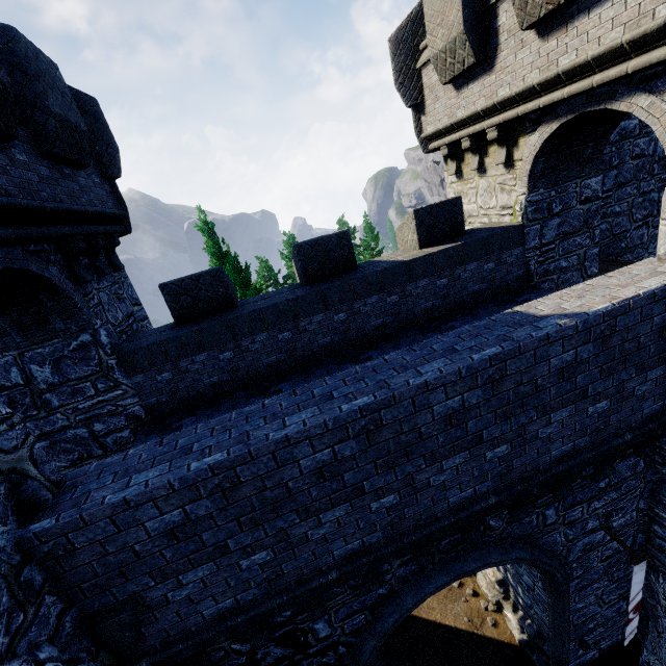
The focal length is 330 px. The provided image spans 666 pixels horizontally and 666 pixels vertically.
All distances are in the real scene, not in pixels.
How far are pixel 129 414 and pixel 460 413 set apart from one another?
653cm

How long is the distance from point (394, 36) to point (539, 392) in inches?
403

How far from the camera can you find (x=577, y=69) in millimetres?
5613

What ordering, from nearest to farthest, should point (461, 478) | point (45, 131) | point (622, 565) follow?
point (461, 478)
point (45, 131)
point (622, 565)

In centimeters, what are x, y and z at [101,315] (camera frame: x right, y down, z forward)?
(-480, -36, 690)

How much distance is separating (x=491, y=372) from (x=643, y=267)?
3641mm

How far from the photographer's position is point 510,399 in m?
4.76

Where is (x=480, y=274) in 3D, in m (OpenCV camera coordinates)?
(3.64, -1.46, 8.24)

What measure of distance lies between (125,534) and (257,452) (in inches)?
68.5

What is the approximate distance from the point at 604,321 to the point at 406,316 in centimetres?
391

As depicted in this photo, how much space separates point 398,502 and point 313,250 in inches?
211

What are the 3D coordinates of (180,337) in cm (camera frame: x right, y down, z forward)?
(-313, 10, 684)

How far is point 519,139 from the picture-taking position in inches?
301

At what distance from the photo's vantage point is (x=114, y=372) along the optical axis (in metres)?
6.67

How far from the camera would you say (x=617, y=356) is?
5.08 metres

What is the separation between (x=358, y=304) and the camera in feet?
25.1

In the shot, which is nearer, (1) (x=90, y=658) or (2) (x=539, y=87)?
(1) (x=90, y=658)

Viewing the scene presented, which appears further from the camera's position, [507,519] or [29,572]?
[507,519]

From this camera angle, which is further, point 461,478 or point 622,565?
point 622,565

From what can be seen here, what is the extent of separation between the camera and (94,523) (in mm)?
3682

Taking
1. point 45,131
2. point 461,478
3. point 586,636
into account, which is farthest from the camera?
point 586,636

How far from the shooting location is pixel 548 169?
25.4ft

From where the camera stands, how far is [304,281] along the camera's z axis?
7.82 m
